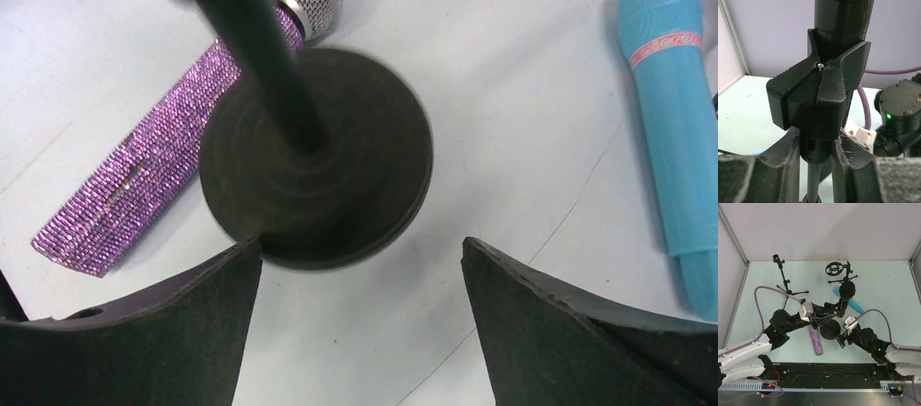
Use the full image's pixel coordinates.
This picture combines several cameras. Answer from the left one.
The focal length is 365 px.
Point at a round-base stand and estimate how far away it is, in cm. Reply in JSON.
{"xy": [319, 161], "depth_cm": 14.9}
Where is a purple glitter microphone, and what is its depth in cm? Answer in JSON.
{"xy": [161, 186], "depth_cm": 19.4}
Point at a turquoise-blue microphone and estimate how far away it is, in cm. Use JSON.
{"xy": [673, 144], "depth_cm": 21.8}
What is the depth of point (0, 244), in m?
0.20
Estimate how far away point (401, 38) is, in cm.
27.0
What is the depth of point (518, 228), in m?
0.22
